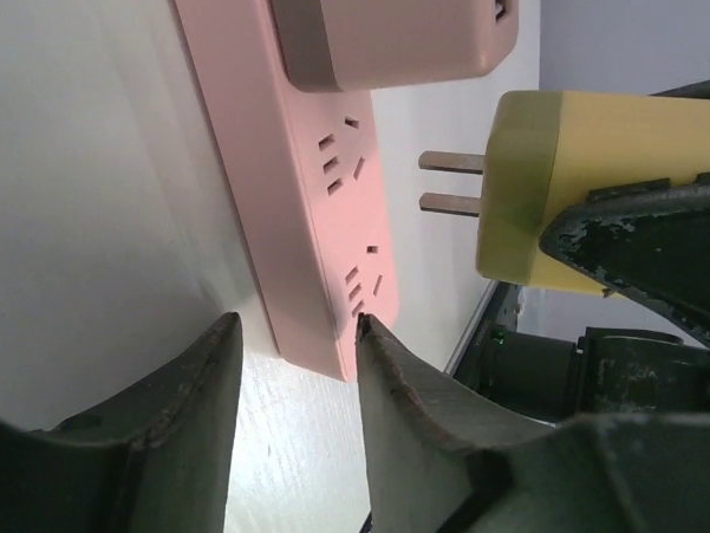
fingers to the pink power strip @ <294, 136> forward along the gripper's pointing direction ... 2.1 centimeters
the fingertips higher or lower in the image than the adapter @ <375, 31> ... Lower
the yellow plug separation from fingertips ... 8.6 centimeters
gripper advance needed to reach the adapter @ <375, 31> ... 1.7 centimeters
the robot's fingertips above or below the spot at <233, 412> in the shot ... Above
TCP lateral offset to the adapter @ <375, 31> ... Right 1.6 centimeters
